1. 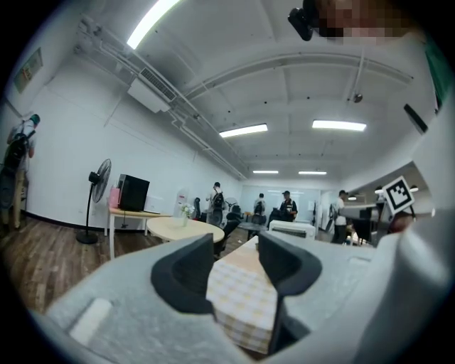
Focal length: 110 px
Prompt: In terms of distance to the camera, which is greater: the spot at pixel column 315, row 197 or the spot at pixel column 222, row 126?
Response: Of the spot at pixel column 315, row 197 and the spot at pixel column 222, row 126, the one with the larger depth is the spot at pixel column 315, row 197.

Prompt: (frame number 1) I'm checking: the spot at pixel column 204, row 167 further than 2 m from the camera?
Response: Yes

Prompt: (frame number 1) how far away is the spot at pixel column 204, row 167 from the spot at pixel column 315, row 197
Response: The real-world distance between the spot at pixel column 315, row 197 and the spot at pixel column 204, row 167 is approximately 5.34 m.

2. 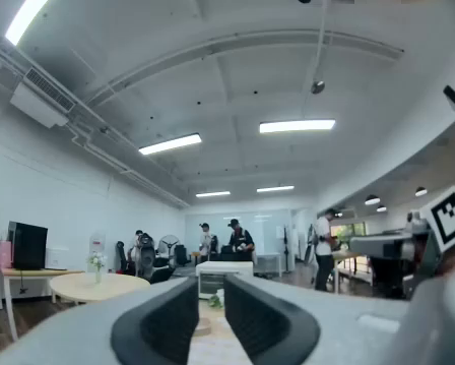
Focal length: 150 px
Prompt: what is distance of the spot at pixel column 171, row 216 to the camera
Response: In camera coordinates, the spot at pixel column 171, row 216 has a depth of 5.55 m.

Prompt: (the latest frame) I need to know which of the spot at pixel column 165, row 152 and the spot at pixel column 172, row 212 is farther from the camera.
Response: Checking the spot at pixel column 165, row 152 against the spot at pixel column 172, row 212, the farther from the camera turns out to be the spot at pixel column 172, row 212.

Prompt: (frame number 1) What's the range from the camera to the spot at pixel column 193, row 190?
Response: The spot at pixel column 193, row 190 has a depth from the camera of 3.53 m.

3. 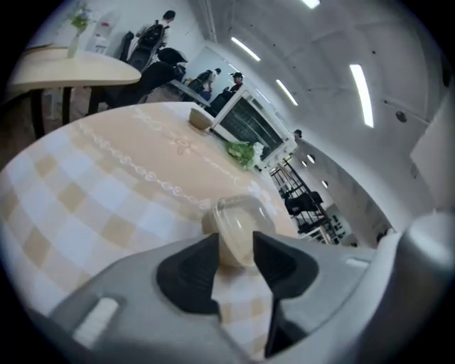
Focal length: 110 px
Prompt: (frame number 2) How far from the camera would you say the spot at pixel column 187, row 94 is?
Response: Looking through the camera, the spot at pixel column 187, row 94 is about 2.60 m away.

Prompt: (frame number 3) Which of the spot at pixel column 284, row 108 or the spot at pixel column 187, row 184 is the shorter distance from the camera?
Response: Between the spot at pixel column 284, row 108 and the spot at pixel column 187, row 184, the one that comes first in depth is the spot at pixel column 187, row 184.

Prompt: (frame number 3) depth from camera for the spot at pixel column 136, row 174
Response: The spot at pixel column 136, row 174 has a depth from the camera of 0.13 m.

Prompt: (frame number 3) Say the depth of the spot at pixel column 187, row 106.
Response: The spot at pixel column 187, row 106 is at a depth of 0.51 m.

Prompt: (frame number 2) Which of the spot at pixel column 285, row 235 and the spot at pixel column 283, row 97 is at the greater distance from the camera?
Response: Between the spot at pixel column 283, row 97 and the spot at pixel column 285, row 235, the one that lies farther from the camera is the spot at pixel column 285, row 235.

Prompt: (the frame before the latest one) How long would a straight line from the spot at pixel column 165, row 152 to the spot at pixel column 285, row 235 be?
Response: The estimated distance from the spot at pixel column 285, row 235 to the spot at pixel column 165, row 152 is 4.97 m.

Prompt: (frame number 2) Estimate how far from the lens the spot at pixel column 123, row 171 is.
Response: The distance from the camera to the spot at pixel column 123, row 171 is 3.05 m.

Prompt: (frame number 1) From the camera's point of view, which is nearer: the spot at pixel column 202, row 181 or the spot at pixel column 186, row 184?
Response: Comparing the spot at pixel column 202, row 181 and the spot at pixel column 186, row 184, the smaller distance from the camera belongs to the spot at pixel column 186, row 184.

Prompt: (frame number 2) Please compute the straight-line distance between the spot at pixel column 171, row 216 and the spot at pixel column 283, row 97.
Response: distance from the spot at pixel column 171, row 216 to the spot at pixel column 283, row 97 is roughly 5.17 m

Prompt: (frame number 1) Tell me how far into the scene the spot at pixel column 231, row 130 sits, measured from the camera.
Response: The spot at pixel column 231, row 130 has a depth from the camera of 2.49 m.

